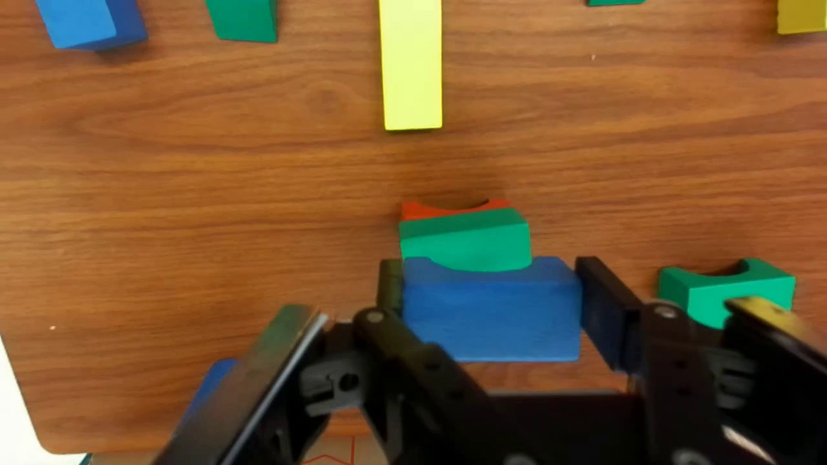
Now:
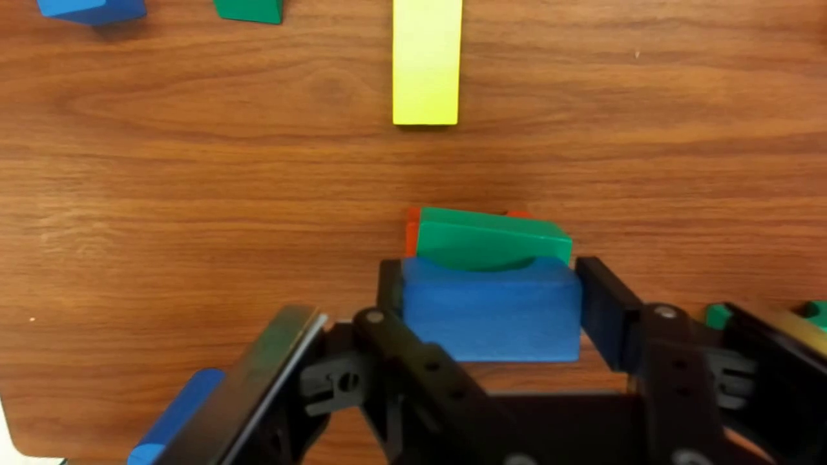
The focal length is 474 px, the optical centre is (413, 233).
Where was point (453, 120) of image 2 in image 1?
[439, 124]
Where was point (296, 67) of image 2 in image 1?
[292, 81]
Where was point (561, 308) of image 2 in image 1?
moved
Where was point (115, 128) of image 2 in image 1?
[124, 145]
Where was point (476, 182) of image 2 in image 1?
[459, 175]
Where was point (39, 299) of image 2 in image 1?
[58, 308]
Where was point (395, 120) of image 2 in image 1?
[387, 126]
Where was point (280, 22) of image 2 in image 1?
[276, 40]
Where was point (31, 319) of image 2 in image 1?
[51, 327]
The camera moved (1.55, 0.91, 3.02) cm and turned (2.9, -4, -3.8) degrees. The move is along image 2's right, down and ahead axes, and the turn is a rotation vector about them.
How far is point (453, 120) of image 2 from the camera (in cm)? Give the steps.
Same point in image 1: (439, 124)
Lens distortion: small
With the camera's turn undone = (439, 124) rotated by (-2.9, 4, 3.8) degrees = (478, 151)
Disparity in y = 151 - 120 = 31 px
Pixels from centre = 151 - 233 = -82 px
Depth = (focal length · move down - pixels from centre · move ahead) / disparity = (474 · 0.91 - (-82) · 3.02) / 31 = (431.34 - (-247.64)) / 31 = 678.98 / 31 = 21.9 cm
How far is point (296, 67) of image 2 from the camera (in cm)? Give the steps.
Same point in image 1: (292, 81)
Lens distortion: small
With the camera's turn undone = (292, 81) rotated by (-2.9, 4, 3.8) degrees = (337, 103)
Disparity in x = 337 - 296 = 41 px
Pixels from centre = 337 - 413 = -76 px
Depth = (focal length · move right - pixels from centre · move ahead) / disparity = (474 · 1.55 - (-76) · 3.02) / 41 = (734.7 - (-229.52)) / 41 = 964.22 / 41 = 23.5 cm
